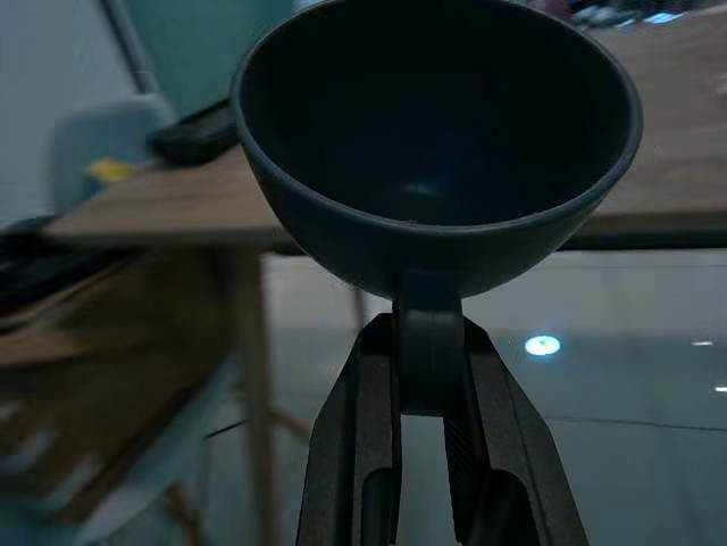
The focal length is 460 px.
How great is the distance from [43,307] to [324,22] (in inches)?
18.68

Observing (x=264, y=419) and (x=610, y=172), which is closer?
(x=610, y=172)

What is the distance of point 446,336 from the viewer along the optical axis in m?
0.079

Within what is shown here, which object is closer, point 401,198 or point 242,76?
point 242,76

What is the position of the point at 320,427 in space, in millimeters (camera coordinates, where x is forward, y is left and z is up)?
(77, 7, -27)

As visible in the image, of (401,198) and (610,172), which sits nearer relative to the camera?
(610,172)

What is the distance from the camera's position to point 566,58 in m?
0.120

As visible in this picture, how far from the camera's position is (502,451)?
0.227 ft

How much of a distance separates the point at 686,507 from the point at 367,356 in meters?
0.975

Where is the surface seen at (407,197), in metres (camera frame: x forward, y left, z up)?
(0.173, -0.017, 0.027)

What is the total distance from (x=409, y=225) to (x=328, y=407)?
0.116 ft

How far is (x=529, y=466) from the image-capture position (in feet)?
0.224

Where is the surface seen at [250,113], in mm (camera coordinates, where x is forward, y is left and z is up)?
(108, 27, 37)

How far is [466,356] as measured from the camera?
0.277 feet

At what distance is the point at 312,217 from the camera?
0.290 ft

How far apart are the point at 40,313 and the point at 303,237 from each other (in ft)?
1.580

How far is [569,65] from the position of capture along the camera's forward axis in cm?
12.0

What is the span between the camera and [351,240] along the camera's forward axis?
8.7 centimetres

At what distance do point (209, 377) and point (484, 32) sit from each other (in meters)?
0.667

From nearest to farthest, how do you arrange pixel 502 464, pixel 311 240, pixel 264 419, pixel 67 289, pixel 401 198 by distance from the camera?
1. pixel 502 464
2. pixel 311 240
3. pixel 401 198
4. pixel 67 289
5. pixel 264 419

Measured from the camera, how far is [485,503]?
71 mm

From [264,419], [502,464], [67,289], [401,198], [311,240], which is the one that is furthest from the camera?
[264,419]
